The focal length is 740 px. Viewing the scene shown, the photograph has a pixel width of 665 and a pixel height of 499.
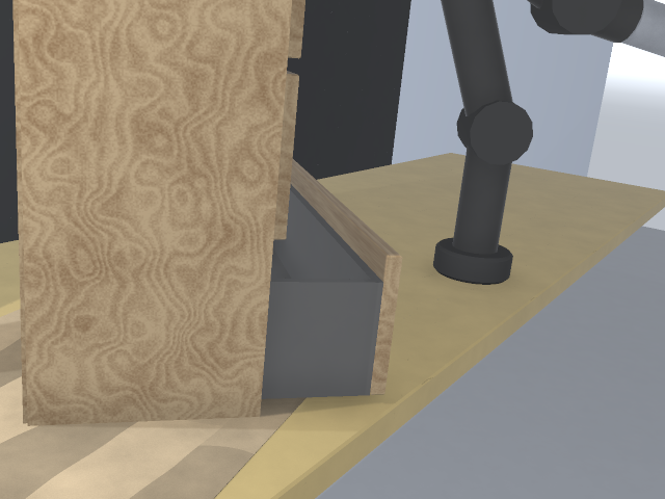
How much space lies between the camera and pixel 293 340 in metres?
0.569

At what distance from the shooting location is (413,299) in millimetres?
857

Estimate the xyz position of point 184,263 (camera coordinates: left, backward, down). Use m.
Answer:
(0.103, -0.515, 0.010)

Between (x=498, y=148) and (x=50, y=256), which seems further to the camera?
(x=498, y=148)

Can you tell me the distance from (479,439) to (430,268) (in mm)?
1123

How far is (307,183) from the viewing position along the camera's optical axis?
0.822m

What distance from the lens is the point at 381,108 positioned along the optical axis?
2.030 m

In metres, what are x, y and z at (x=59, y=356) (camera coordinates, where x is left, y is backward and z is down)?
(0.190, -0.511, 0.074)

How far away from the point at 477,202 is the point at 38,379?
0.586 meters

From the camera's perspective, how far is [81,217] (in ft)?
1.598

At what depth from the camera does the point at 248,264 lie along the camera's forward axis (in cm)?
52.7

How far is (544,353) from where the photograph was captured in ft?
8.414

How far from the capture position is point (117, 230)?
0.496 meters

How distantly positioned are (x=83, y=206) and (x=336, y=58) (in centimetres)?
137.6

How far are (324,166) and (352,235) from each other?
1.212 meters

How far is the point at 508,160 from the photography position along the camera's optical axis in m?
0.898

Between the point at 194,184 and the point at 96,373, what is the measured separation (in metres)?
0.153

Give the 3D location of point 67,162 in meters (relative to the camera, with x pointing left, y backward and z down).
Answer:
(0.172, -0.474, -0.056)

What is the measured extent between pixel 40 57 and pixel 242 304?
0.696 ft
